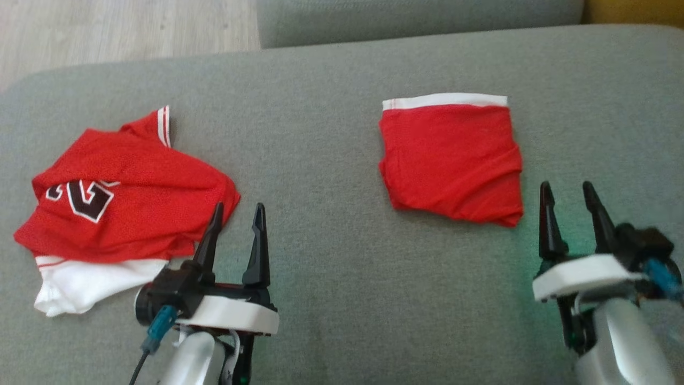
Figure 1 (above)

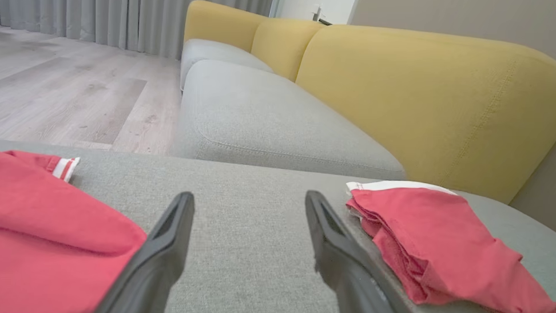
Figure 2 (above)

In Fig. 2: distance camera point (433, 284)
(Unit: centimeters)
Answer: 22.1
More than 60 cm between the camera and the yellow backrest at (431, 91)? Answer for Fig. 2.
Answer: yes
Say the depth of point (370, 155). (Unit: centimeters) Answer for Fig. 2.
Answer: 71.8
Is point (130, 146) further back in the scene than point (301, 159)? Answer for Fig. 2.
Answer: yes
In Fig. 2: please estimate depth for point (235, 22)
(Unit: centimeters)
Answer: 255.7
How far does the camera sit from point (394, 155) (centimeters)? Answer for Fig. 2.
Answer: 86.4
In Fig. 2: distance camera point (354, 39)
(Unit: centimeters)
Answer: 120.9
